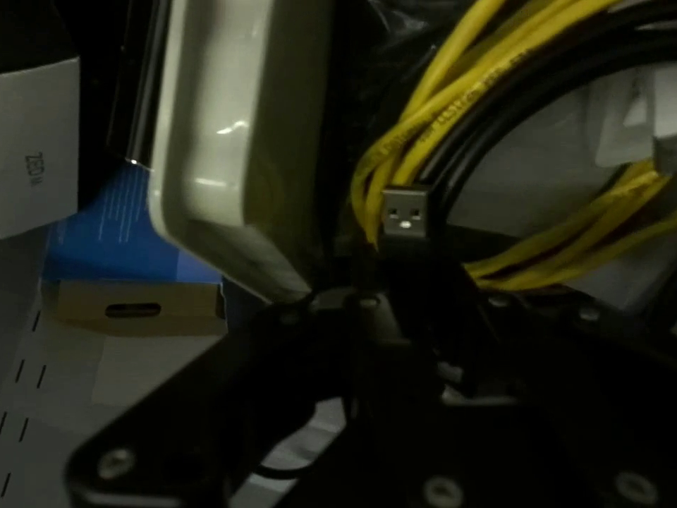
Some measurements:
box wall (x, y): [211, 142]
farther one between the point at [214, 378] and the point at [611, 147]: point at [611, 147]
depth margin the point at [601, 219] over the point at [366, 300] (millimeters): 64
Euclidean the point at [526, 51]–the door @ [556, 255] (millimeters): No door in this image.
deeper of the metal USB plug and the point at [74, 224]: point at [74, 224]
